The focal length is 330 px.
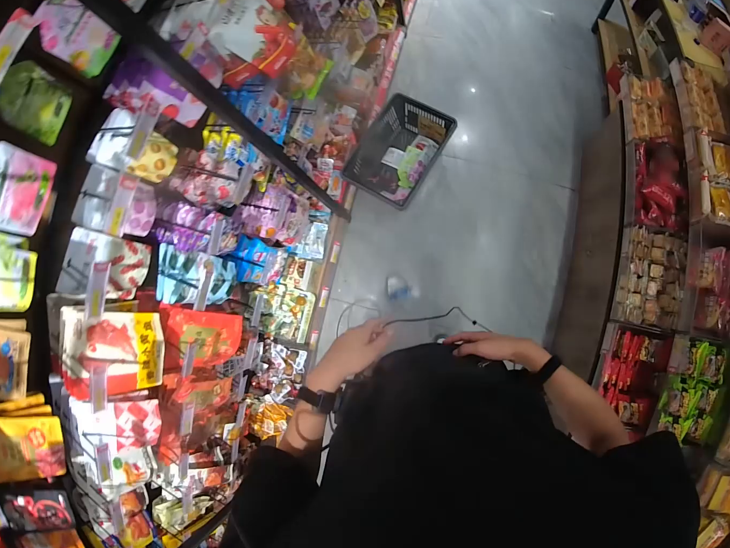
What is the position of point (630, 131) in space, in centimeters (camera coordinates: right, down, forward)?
(91.0, -48.4, 78.2)

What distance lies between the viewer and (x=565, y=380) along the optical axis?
0.432 m

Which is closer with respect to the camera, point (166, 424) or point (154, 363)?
point (154, 363)

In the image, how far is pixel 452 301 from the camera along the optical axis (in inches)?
59.35

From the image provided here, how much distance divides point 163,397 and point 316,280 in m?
0.833

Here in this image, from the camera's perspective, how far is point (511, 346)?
0.508 metres

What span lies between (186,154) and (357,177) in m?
0.892

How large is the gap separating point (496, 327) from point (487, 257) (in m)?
0.339

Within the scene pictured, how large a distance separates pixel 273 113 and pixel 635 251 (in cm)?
115.5

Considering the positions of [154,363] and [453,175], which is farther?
[453,175]

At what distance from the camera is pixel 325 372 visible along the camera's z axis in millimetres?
500

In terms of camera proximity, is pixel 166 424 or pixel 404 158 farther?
pixel 404 158

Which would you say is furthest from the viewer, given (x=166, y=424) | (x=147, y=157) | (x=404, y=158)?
(x=404, y=158)

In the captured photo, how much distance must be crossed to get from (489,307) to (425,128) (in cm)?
91.2

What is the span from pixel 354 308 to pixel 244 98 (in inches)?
40.65

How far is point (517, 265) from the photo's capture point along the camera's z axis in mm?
1480

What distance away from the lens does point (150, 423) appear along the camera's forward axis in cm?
60.3

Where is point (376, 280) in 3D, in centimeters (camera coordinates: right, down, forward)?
(5.3, 3.2, 155.6)

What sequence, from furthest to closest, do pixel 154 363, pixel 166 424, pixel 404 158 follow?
pixel 404 158 > pixel 166 424 > pixel 154 363

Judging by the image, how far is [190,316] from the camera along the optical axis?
78.0 centimetres

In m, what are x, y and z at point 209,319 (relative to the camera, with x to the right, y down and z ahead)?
(-0.429, 0.127, 0.834)

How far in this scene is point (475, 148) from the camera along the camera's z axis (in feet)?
4.808

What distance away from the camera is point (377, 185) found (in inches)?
60.35
